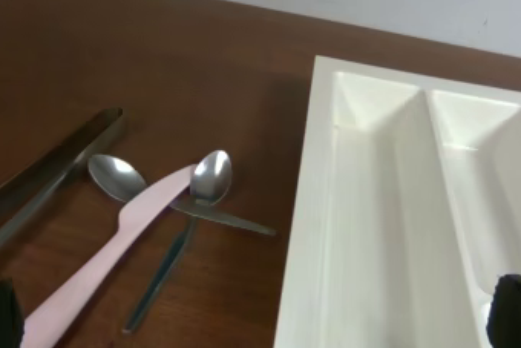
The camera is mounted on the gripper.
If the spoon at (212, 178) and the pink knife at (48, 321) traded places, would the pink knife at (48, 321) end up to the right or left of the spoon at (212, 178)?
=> right
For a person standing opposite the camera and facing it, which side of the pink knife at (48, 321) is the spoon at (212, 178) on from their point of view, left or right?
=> left
